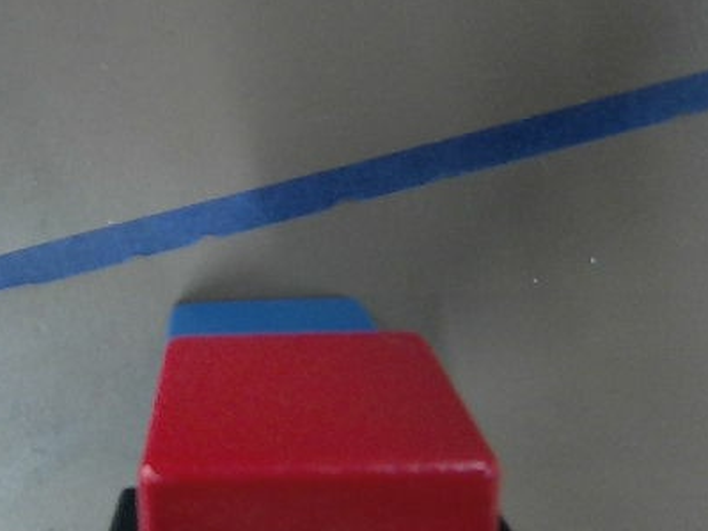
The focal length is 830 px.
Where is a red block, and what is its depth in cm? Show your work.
Location: (316, 507)
Endpoints: (141, 495), (495, 495)
Apparent size = 495 - 141 = 354 px
Actual size ≈ 5.0 cm
Distance = focal length * actual size / apparent size = 830 * 5.0 / 354 = 11.7 cm
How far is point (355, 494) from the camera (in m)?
0.12
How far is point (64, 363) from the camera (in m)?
0.22
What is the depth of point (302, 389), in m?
0.14
